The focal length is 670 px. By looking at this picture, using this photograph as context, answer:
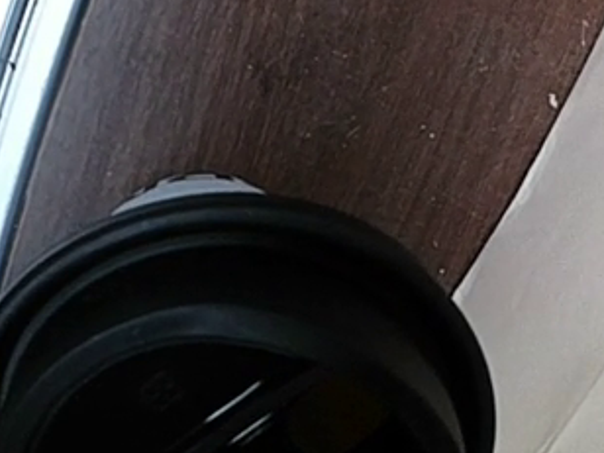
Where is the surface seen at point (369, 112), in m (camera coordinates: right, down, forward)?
(0.021, -0.035, 0.206)

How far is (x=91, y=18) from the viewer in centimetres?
18.1

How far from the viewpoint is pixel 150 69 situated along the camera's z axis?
189 millimetres

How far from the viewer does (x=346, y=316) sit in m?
0.092

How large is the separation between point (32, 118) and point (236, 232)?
0.391 ft

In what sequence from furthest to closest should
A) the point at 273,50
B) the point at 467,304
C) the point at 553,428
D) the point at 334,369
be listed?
the point at 467,304 → the point at 273,50 → the point at 553,428 → the point at 334,369

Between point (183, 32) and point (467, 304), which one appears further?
point (467, 304)

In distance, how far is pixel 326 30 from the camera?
19.6 cm

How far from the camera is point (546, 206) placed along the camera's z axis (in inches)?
8.23

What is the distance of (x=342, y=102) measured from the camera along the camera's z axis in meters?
0.203

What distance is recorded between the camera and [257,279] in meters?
0.091

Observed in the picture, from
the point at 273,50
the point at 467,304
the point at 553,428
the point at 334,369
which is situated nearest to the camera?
the point at 334,369

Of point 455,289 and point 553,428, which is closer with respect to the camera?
point 553,428

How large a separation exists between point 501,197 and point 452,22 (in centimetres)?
6.2

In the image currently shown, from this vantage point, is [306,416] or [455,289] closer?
[306,416]

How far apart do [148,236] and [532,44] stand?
6.59 inches

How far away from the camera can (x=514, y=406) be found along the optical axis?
0.617ft

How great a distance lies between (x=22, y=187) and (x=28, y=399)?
0.399ft

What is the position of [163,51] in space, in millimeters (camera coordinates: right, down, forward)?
(-40, -51, 188)

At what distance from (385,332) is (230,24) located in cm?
12.6

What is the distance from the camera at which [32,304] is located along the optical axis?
0.093m

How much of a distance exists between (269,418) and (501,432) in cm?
11.9

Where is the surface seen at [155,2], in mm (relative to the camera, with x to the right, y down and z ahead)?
(-42, -65, 183)
